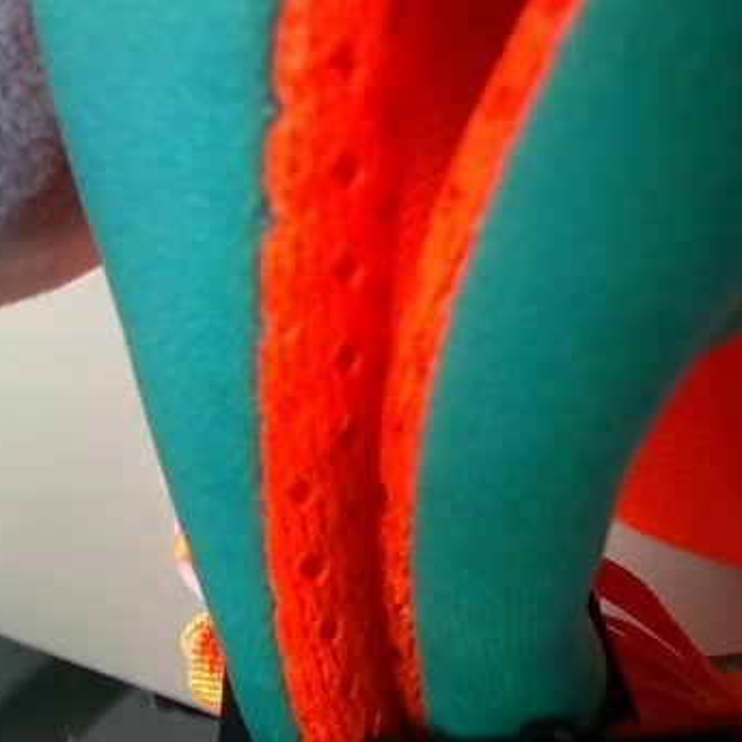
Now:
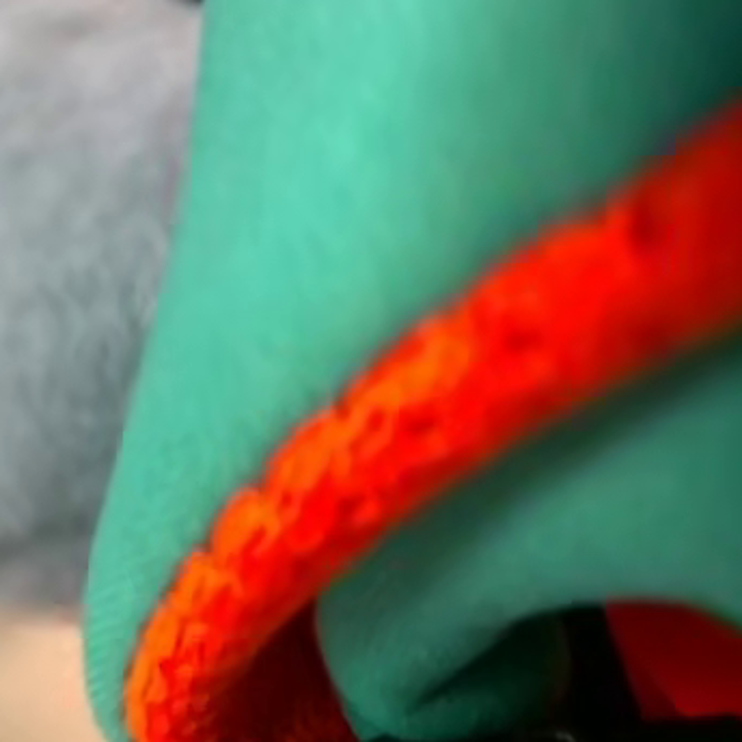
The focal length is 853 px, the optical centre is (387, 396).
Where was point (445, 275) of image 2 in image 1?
out of view
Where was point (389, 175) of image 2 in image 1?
out of view
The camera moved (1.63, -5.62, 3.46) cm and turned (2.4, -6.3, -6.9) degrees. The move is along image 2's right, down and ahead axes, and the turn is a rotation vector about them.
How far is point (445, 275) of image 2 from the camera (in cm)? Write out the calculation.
Match in image 1: out of view, so can't triangulate
Depth by eye ~ 5.1 cm
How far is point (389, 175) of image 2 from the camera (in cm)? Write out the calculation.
Match in image 1: out of view, so can't triangulate
Depth by eye ~ 5.0 cm
